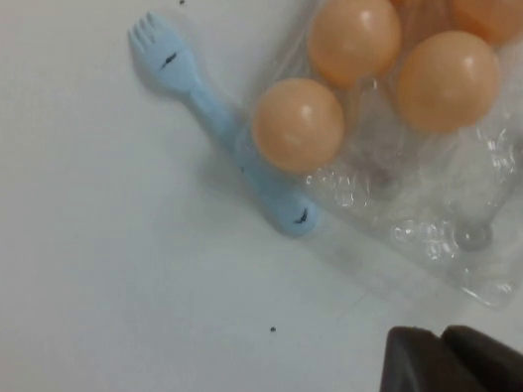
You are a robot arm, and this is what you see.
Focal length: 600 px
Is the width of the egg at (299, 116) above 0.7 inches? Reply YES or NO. YES
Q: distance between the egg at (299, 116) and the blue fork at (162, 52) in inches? 5 inches
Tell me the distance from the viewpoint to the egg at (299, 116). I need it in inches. 11 inches
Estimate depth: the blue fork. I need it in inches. 14 inches
